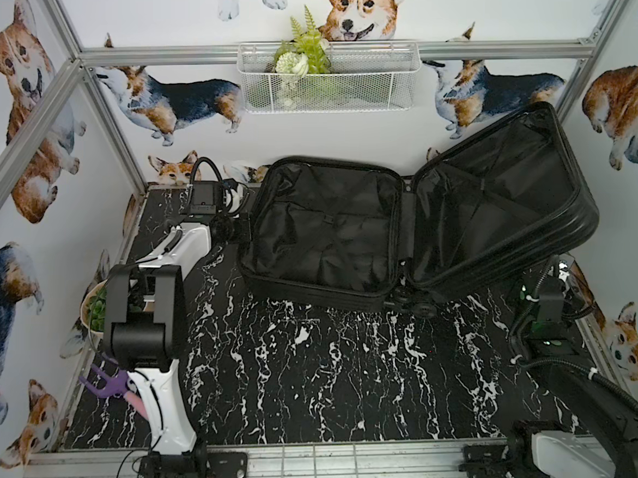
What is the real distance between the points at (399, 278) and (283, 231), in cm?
34.4
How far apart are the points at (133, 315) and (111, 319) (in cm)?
2.7
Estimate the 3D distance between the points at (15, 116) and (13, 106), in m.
0.02
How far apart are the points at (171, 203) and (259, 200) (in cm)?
32.2
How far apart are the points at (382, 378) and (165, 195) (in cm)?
80.5
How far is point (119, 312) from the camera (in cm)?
53.2
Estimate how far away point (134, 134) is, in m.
1.13
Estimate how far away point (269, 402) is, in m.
0.84
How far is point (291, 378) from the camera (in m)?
0.87
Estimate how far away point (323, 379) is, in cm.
87.0
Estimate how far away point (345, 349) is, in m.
0.91
